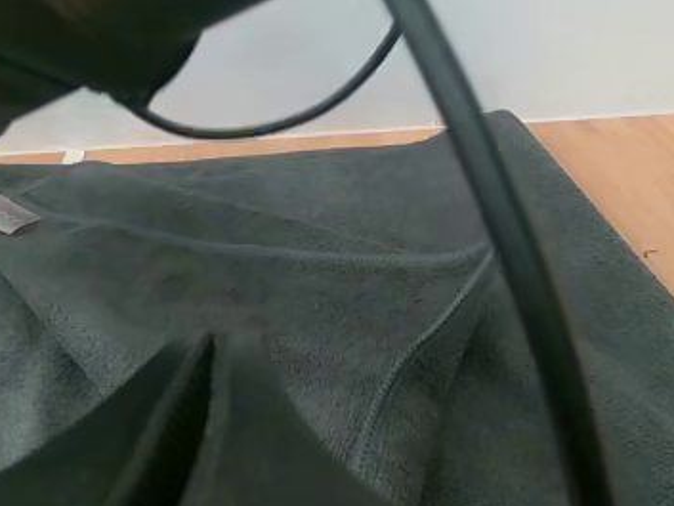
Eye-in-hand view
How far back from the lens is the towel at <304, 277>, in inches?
14.1 in.
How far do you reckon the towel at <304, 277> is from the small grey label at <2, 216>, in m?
0.179 m.
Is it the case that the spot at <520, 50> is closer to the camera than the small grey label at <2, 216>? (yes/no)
No.
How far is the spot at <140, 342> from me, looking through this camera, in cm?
32.4 cm.
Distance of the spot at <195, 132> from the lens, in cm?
48.1 cm.
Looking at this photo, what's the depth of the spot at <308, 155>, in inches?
18.1 in.
